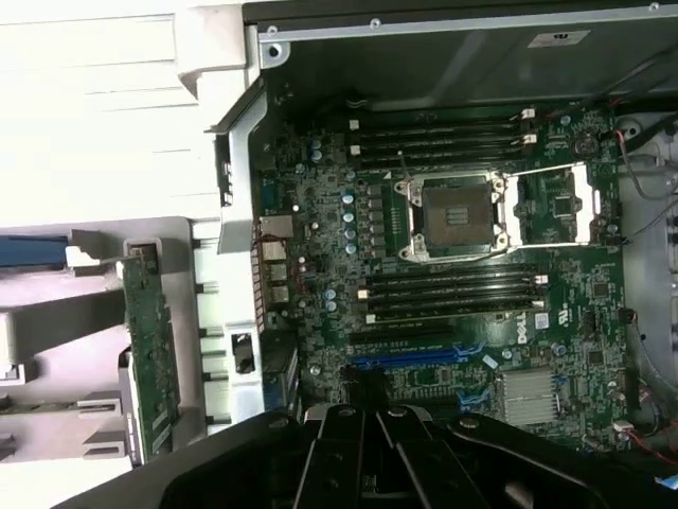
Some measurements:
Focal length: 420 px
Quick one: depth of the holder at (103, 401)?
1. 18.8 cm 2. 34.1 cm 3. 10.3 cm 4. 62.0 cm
2. 34.1 cm
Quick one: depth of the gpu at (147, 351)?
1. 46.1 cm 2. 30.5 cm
2. 30.5 cm
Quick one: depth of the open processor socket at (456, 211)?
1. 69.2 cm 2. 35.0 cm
2. 35.0 cm
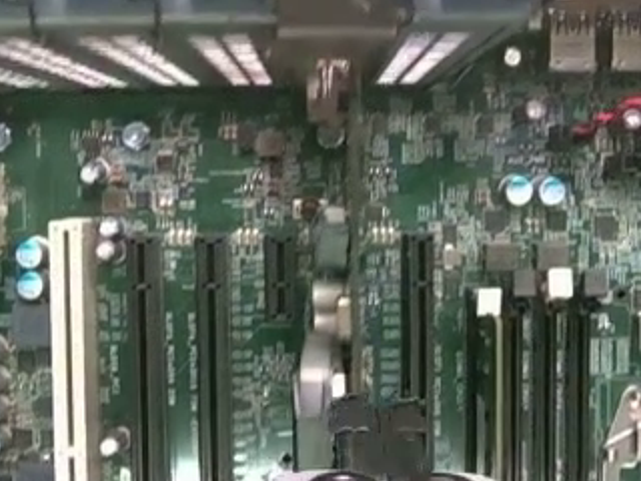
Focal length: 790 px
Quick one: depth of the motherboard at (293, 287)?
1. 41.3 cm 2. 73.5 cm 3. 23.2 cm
3. 23.2 cm
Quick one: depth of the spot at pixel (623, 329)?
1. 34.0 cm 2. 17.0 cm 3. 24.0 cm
3. 24.0 cm
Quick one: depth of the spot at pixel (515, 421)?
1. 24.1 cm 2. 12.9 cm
1. 24.1 cm
